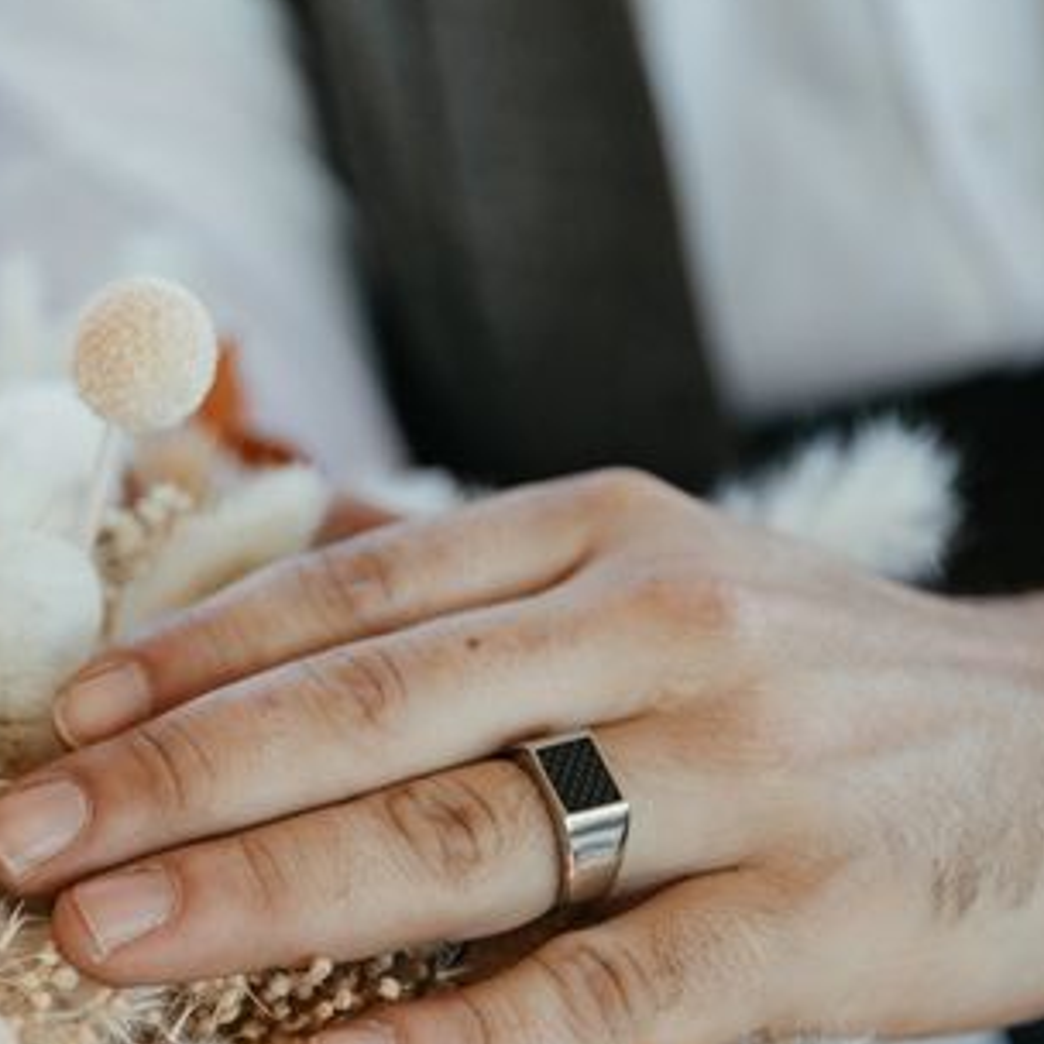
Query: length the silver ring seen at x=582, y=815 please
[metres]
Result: I'd put the silver ring seen at x=582, y=815 at 0.023 metres.
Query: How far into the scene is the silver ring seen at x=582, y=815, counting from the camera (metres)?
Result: The depth is 0.396 metres.
